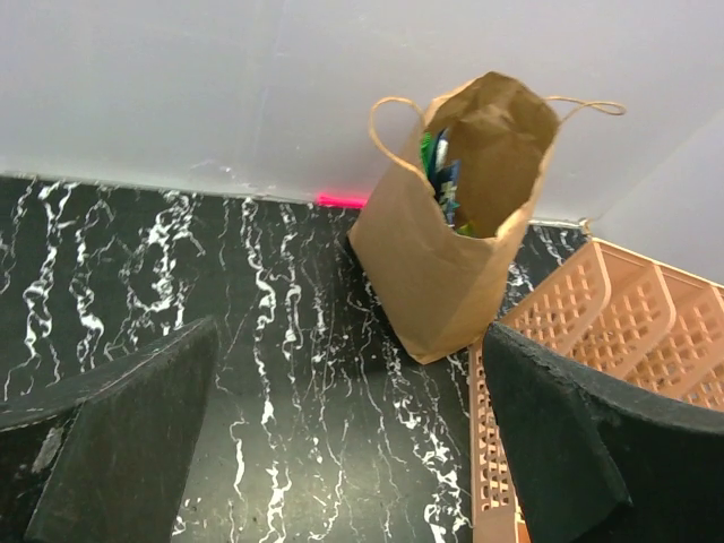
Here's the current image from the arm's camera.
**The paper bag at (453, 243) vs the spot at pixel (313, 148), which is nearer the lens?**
It looks like the paper bag at (453, 243) is nearer.

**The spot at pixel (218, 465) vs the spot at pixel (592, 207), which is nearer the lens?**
It looks like the spot at pixel (218, 465) is nearer.

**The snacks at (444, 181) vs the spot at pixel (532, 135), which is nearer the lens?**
It looks like the snacks at (444, 181) is nearer.

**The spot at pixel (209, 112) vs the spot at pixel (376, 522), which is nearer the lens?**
It looks like the spot at pixel (376, 522) is nearer.

